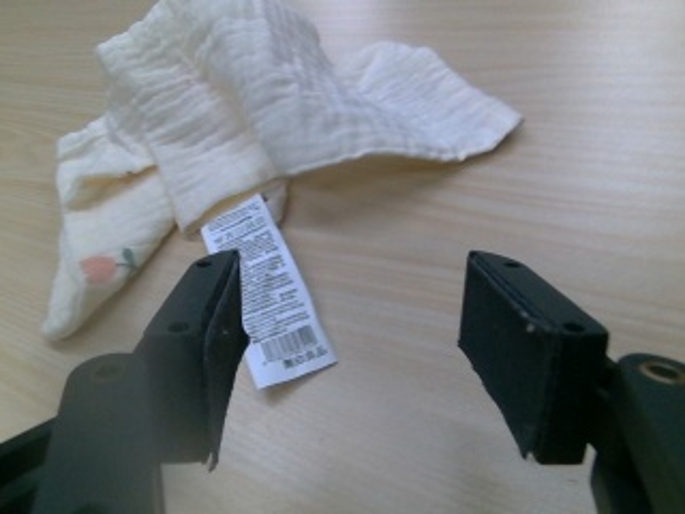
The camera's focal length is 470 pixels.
- is point x=219, y=493 more distant from the lens than point x=221, y=249
(yes/no)
- no
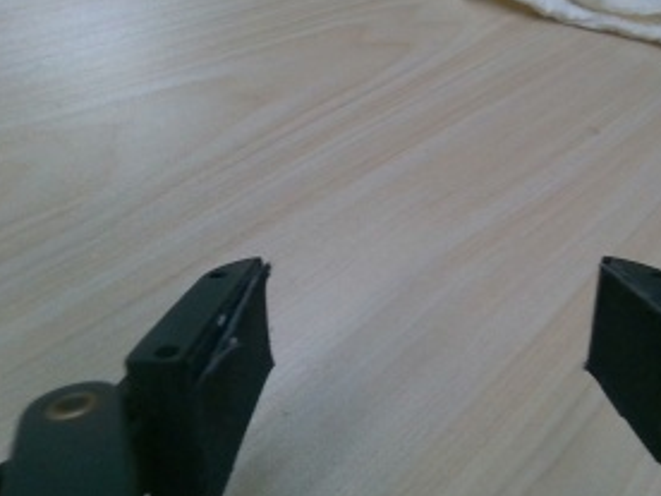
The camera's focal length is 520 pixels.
- is point x=171, y=348 more distant from the lens than point x=381, y=224
(yes/no)
- no
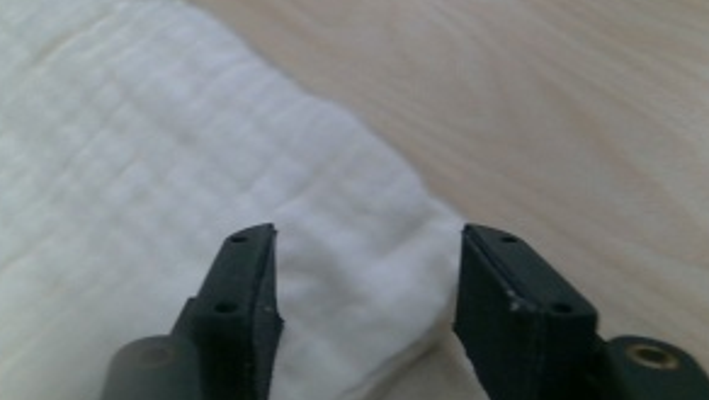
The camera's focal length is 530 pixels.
- is point x=270, y=236 more distant from the lens than point x=644, y=294
(yes/no)
- no
